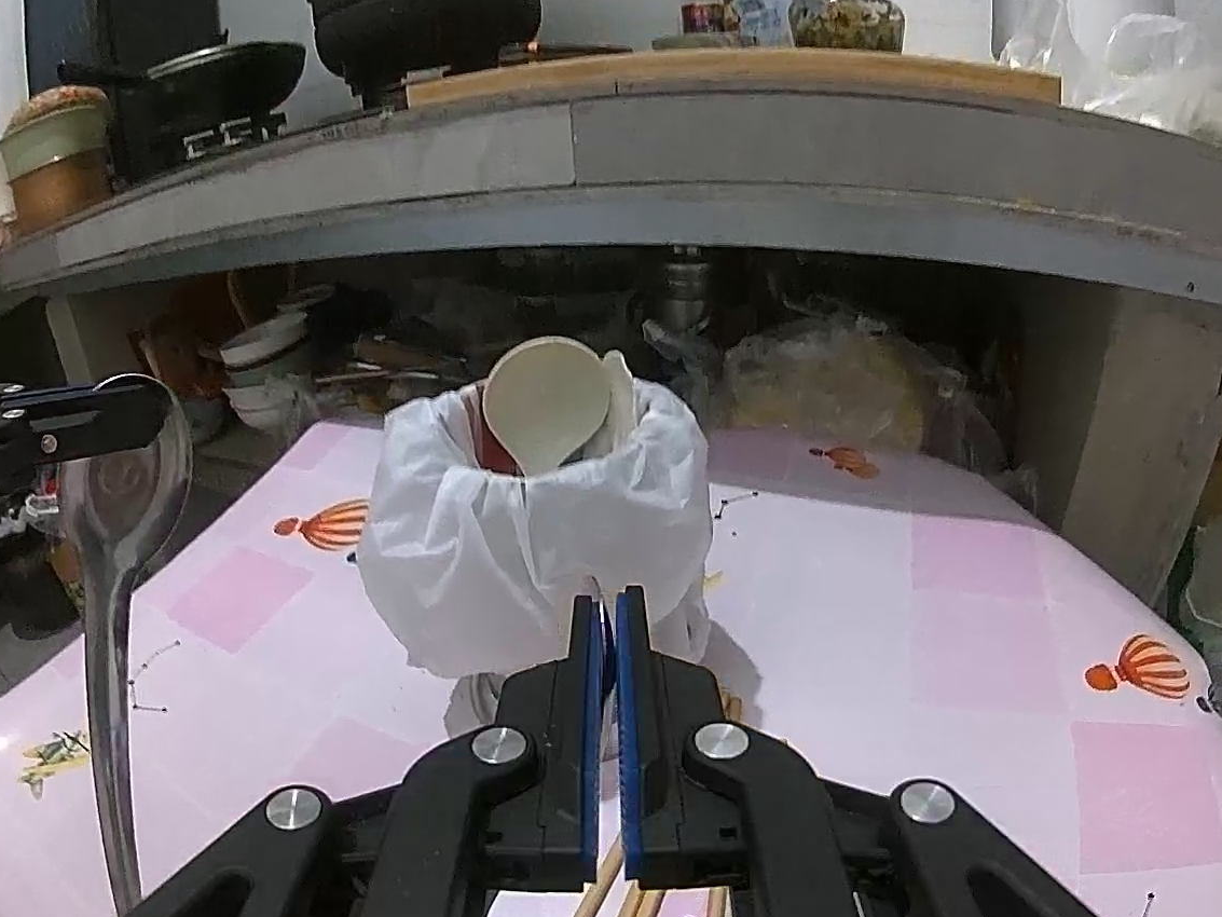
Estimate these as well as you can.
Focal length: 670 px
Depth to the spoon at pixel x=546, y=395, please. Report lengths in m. 0.301 metres or so.
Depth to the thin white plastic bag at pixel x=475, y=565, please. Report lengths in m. 0.234 metres or so.
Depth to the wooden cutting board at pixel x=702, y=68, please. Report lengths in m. 0.358 metres or so.
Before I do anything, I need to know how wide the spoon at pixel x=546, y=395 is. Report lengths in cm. Just about 6.0 centimetres.
